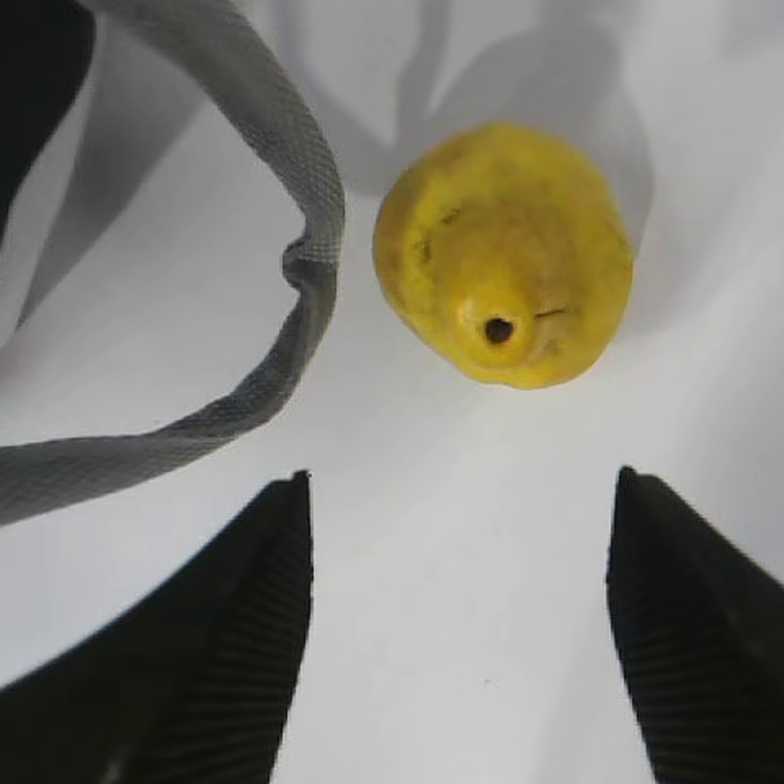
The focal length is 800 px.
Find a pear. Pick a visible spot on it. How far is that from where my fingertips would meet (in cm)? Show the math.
Where the fingertips would meet: at (456, 530), depth ≈ 12.1 cm
Pear: at (505, 252), depth ≈ 18.3 cm
Forward = object depth − fingertip depth = 18.3 − 12.1 = 6.2 cm
Right of the fingertips ≈ 1.1 cm
Down from the fingertips ≈ -5.1 cm
Total distance = √(forward² + right² + down²) = √(6.2² + 1.1² + (-5.1)²) = 8.1 cm
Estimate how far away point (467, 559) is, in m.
0.27
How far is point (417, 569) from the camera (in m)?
0.28
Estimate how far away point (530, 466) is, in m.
0.27
